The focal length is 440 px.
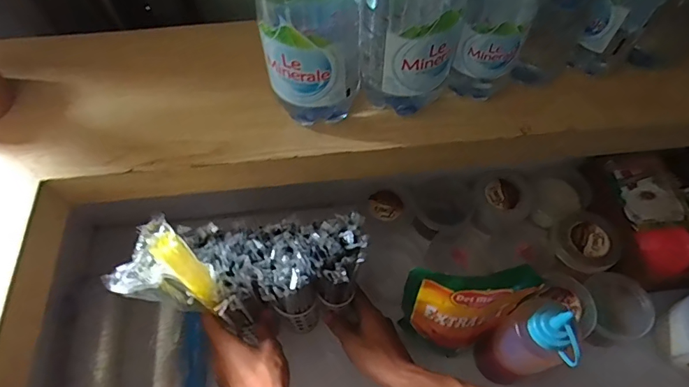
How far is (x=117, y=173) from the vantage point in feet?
1.37

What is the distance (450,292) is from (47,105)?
455 mm

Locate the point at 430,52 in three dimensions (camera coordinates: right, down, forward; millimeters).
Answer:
(71, -116, 363)

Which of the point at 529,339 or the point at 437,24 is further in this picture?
the point at 529,339

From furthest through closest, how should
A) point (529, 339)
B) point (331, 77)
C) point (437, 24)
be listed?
point (529, 339) → point (331, 77) → point (437, 24)

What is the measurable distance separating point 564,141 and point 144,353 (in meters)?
0.55

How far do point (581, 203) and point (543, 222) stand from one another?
62 millimetres

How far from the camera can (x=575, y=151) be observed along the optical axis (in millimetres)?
467

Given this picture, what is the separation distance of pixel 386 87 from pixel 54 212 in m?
0.33

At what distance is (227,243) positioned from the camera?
45.9 cm

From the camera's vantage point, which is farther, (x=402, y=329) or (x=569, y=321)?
(x=402, y=329)

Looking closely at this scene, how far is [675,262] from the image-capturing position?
57.7cm

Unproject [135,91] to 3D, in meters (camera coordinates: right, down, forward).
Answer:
(-0.220, -0.107, 0.464)

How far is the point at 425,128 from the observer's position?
43.4cm

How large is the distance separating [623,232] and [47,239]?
2.259 ft

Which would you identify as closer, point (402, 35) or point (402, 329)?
point (402, 35)

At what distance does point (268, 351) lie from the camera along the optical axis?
1.466ft

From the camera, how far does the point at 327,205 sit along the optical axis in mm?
733

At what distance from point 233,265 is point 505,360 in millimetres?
337

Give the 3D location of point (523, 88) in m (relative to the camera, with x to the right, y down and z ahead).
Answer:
(0.184, -0.108, 0.454)

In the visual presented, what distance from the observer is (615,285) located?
0.62 meters

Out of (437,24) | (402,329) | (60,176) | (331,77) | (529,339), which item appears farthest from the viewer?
(402,329)

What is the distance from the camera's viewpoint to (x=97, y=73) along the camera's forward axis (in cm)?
47.3
